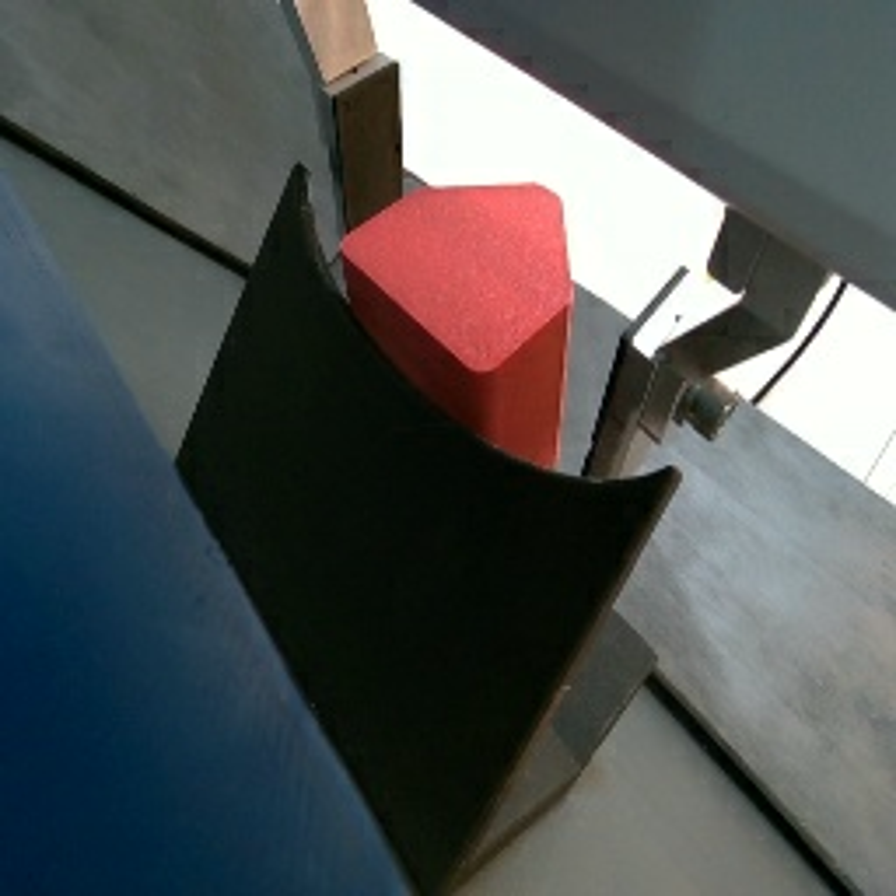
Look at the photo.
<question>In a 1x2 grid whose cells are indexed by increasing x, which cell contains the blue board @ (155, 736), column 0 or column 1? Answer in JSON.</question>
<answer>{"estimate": "column 0"}</answer>
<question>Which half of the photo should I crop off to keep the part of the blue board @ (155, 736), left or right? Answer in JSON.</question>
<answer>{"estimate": "right"}</answer>
